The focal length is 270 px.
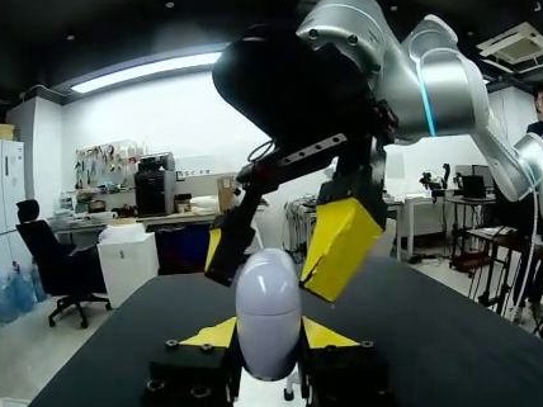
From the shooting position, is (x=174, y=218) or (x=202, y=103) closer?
(x=174, y=218)

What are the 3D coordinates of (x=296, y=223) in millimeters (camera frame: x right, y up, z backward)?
(251, -205, -2711)

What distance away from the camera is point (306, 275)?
0.322ft

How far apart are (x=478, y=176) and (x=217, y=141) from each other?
296.6 cm

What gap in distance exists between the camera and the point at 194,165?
3025 mm

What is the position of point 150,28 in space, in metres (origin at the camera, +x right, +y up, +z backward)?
(-1.403, 2.065, -2.400)

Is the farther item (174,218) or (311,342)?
(174,218)

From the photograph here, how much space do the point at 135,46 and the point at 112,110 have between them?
0.93 m

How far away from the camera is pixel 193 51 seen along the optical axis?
261.8cm

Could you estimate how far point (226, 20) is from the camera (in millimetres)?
2551

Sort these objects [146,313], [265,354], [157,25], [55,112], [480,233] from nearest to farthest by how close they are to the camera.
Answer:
[265,354] → [146,313] → [480,233] → [157,25] → [55,112]

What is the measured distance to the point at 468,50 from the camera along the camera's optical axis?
102.57 inches

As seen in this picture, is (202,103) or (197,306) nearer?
(197,306)

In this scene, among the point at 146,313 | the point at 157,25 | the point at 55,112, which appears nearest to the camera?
the point at 146,313

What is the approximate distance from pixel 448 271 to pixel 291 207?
6.028 ft

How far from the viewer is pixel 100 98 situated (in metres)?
2.98

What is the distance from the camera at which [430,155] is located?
312.2 centimetres

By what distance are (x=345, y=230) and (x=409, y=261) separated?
3.16m

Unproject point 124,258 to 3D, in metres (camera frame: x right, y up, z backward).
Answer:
(-1.204, -0.432, -1.931)

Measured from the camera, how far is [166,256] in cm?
262.2

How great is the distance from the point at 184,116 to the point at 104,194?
1.44m

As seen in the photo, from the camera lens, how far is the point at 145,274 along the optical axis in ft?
6.57

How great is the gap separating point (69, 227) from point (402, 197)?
12.039 ft
